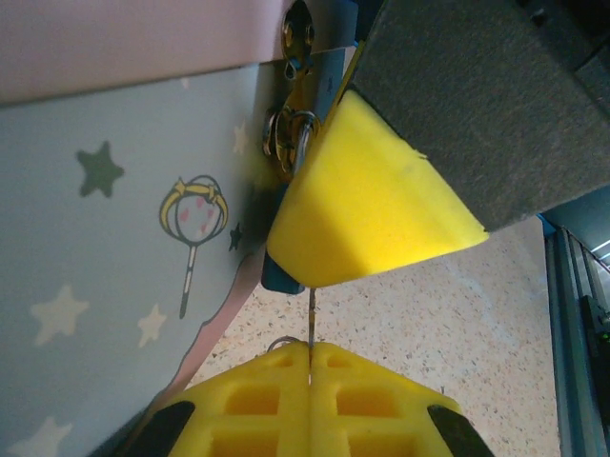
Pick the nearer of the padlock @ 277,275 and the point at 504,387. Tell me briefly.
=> Pretty sure it's the padlock @ 277,275.
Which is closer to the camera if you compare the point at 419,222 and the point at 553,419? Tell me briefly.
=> The point at 419,222 sits closer.
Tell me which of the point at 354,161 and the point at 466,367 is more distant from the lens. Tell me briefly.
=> I think the point at 466,367.
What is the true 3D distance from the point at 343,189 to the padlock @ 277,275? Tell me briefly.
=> Straight line: 27 millimeters.
